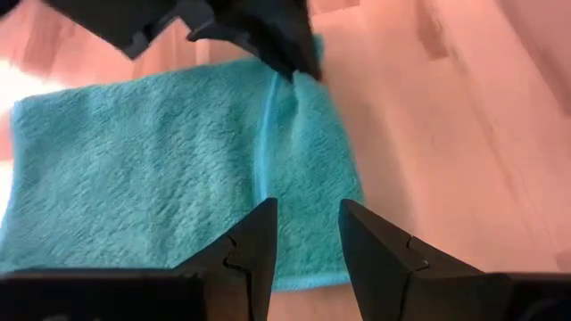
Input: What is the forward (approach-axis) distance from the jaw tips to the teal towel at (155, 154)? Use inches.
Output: 3 in
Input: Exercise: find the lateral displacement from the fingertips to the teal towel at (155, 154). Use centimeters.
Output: left: 9 cm
